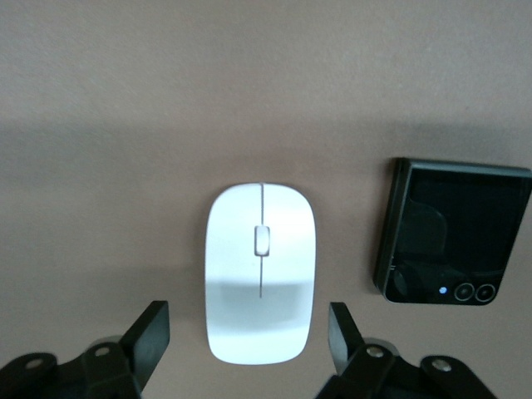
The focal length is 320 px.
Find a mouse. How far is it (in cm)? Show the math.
Pixel: (261, 226)
Endpoints: (204, 273), (314, 273)
Size in pixels = 314 - 204 = 110 px
True size ≈ 5.5 cm
Distance = focal length · true size / size in pixels = 320 · 5.5 / 110 = 16.0 cm
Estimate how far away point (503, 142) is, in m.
0.176
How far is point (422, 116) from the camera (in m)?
0.169
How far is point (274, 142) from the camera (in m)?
0.168
